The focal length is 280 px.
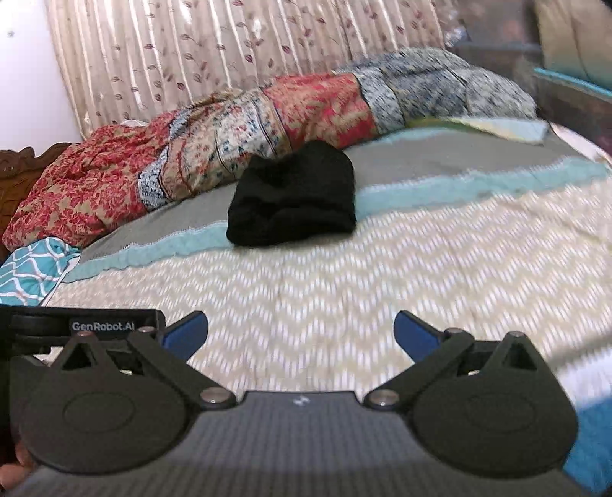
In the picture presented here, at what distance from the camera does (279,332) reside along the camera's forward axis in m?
0.280

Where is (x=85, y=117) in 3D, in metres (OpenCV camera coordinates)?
(-1.128, -0.681, 1.085)

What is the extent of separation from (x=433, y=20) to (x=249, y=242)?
51.05 inches

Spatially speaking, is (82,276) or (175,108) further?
(175,108)

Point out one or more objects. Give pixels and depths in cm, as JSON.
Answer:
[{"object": "curtain", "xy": [230, 50], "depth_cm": 99.4}]

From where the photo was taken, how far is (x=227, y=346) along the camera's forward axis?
0.932ft

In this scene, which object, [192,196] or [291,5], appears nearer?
[192,196]

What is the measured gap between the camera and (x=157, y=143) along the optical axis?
85.5 cm

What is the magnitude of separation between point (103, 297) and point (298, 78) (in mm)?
789

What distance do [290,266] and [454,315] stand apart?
0.209m

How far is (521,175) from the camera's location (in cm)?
34.6

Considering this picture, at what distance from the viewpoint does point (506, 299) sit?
20.8 cm

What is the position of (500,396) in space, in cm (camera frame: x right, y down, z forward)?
(4.6, 3.4, 4.6)

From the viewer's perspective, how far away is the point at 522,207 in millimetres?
289

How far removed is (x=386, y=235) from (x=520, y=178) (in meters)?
0.262

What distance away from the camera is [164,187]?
25.79 inches

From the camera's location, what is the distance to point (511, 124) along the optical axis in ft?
1.540

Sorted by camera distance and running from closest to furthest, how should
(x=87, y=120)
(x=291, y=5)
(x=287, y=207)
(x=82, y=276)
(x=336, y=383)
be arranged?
(x=336, y=383) → (x=287, y=207) → (x=82, y=276) → (x=291, y=5) → (x=87, y=120)
